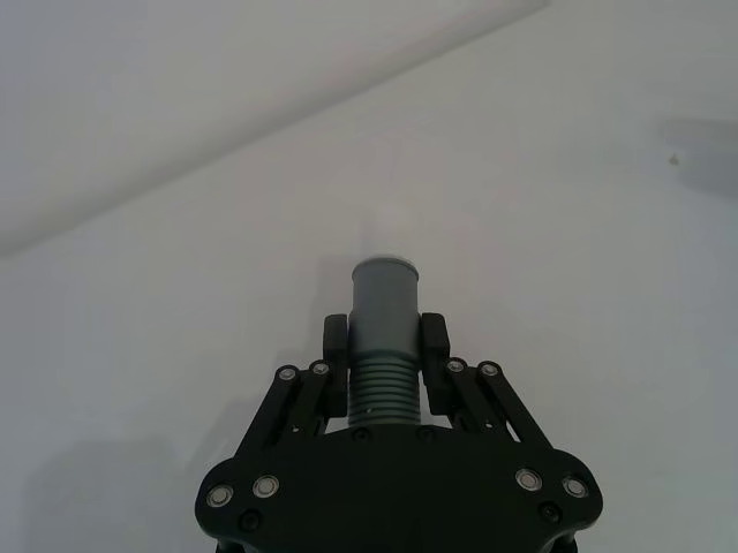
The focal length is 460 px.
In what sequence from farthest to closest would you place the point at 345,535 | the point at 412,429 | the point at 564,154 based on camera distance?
the point at 564,154 > the point at 412,429 > the point at 345,535

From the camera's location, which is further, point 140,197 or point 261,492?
point 140,197

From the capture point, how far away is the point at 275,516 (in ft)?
0.293

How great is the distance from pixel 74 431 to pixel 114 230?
0.138 meters

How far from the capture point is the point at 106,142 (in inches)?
11.28

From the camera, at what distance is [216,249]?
0.897ft

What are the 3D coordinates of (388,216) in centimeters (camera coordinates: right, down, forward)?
(1.2, -3.6, 26.6)

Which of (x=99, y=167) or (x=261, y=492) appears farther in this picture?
(x=99, y=167)

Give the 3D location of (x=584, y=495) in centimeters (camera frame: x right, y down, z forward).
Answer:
(4.6, 4.7, 9.7)

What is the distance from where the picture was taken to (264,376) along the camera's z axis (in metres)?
0.216

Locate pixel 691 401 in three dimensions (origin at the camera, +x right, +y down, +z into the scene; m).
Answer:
(0.125, 0.048, 0.173)

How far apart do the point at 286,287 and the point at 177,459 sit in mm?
97

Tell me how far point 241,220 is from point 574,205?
19.6 centimetres

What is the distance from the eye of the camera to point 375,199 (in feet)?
0.906

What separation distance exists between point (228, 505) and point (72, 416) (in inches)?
6.81

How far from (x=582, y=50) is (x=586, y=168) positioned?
138 millimetres

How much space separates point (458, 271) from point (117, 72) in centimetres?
22.6

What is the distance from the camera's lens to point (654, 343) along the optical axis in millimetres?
190

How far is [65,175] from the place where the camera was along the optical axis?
28.6cm

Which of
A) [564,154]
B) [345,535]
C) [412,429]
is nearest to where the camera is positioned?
[345,535]

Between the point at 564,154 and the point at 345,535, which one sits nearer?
the point at 345,535

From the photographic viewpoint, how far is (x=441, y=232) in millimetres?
251

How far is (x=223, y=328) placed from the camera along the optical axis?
23.7cm
